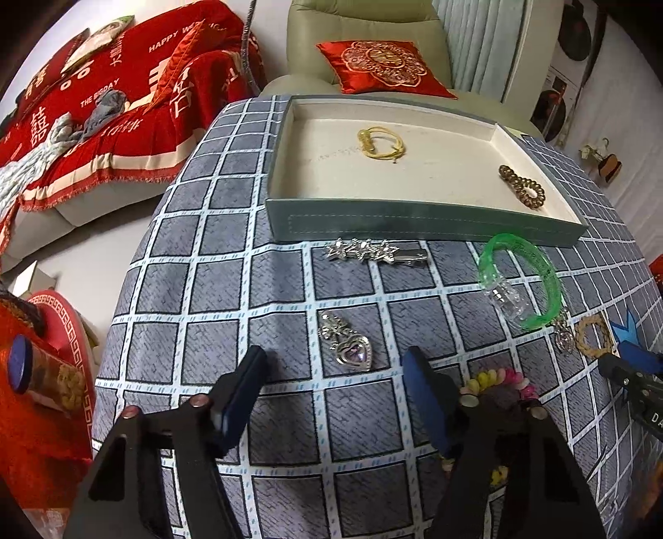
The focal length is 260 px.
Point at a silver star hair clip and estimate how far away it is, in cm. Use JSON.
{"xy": [362, 249], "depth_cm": 15.2}
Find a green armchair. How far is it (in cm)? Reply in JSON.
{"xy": [311, 77], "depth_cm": 62.6}
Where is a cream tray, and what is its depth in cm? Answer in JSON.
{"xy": [445, 190], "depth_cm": 19.6}
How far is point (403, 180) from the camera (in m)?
0.20
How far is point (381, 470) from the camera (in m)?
0.09
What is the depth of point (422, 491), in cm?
8.6
